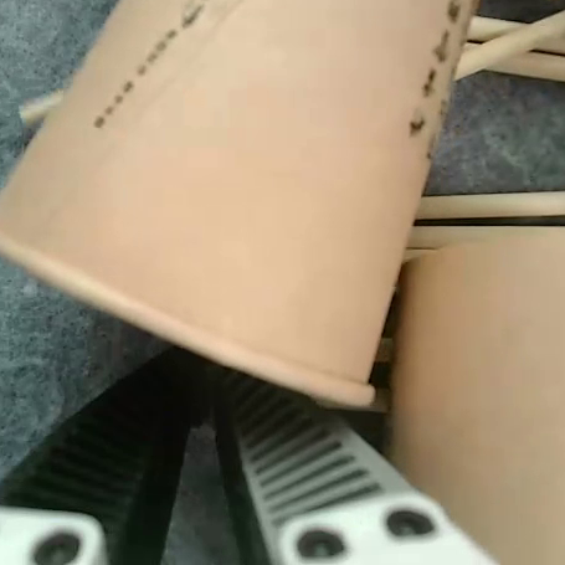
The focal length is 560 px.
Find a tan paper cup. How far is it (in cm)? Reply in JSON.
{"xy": [217, 186], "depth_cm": 7.2}
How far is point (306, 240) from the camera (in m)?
0.075
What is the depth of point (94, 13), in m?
0.151
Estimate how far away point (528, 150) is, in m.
0.135
